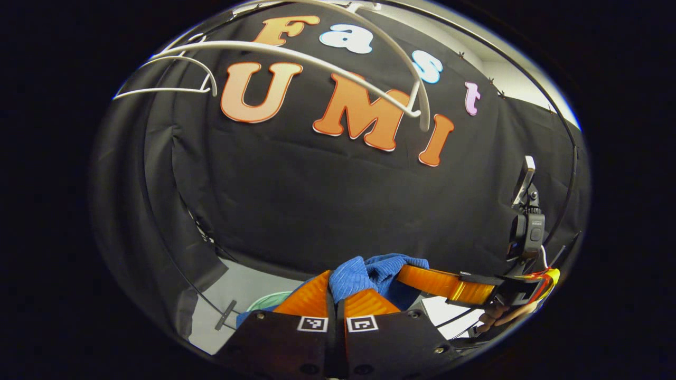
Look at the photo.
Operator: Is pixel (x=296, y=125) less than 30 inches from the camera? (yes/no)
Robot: yes
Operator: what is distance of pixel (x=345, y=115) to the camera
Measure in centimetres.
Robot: roughly 54 centimetres
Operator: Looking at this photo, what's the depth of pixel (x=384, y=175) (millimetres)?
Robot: roughly 666 millimetres
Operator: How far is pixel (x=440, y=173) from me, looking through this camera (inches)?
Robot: roughly 26 inches
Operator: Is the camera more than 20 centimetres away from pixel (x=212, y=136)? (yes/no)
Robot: yes
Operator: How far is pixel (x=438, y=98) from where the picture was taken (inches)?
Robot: roughly 19 inches
